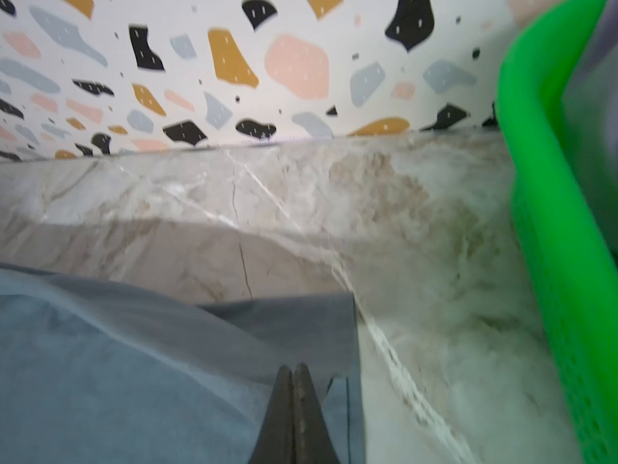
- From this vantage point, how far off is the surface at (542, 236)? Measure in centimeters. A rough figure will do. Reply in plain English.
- The surface at (542, 236) has a depth from the camera of 10 centimeters.
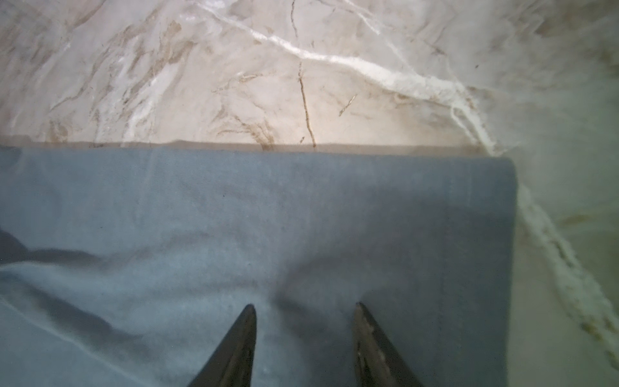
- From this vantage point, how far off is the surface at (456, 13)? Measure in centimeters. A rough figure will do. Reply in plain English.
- The surface at (456, 13) has a depth from the camera of 12 centimeters.
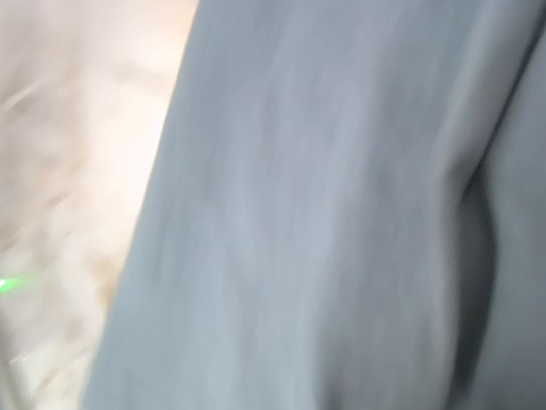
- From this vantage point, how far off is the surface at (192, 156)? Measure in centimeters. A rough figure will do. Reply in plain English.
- The surface at (192, 156) has a depth from the camera of 16 centimeters.
